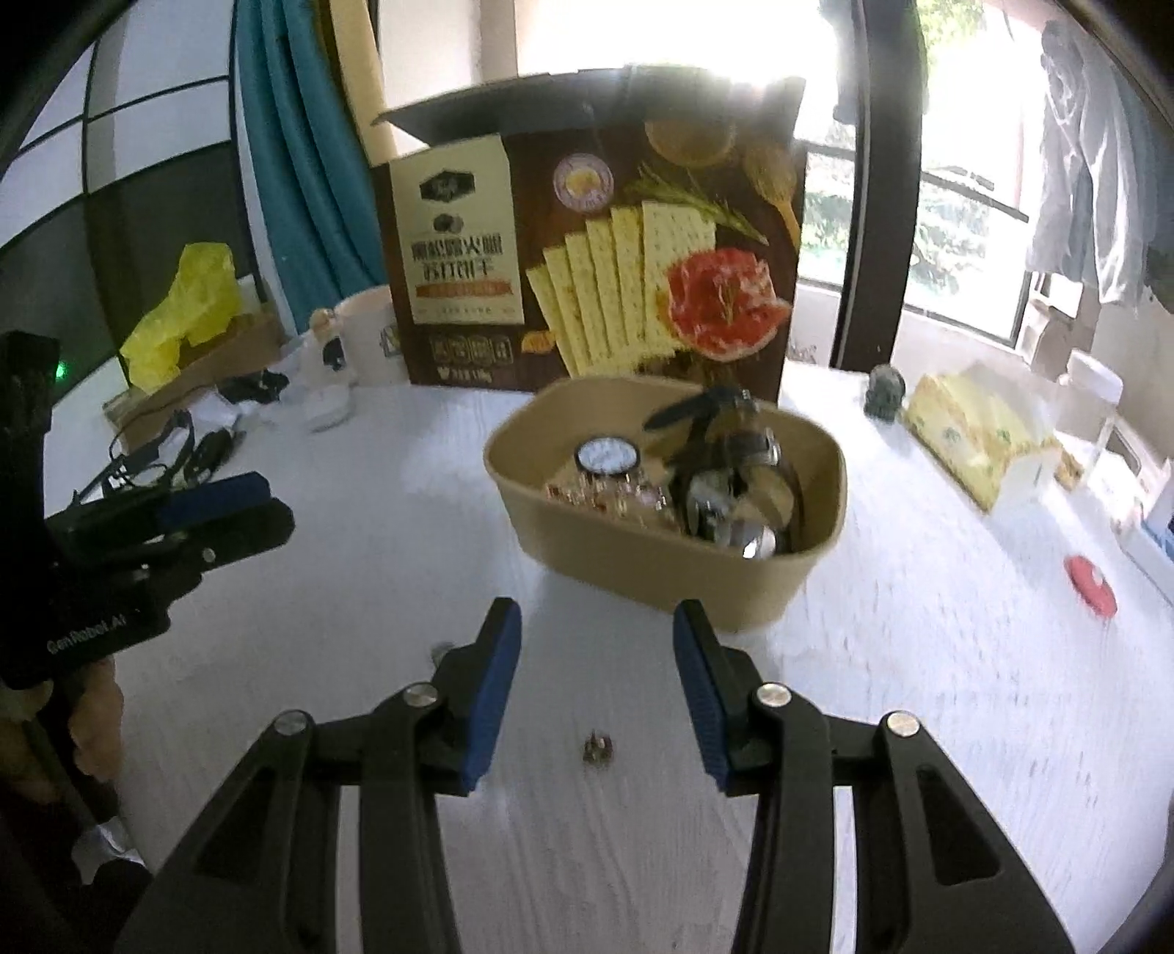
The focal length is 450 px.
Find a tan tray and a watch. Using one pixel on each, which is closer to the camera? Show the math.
Tan tray: at (654, 568), depth ≈ 17.9 cm
Watch: at (613, 459), depth ≈ 27.0 cm
Comparison: 17.9 < 27.0
Closer: tan tray
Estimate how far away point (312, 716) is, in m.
0.155
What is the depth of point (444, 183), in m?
0.260
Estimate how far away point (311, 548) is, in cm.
23.5
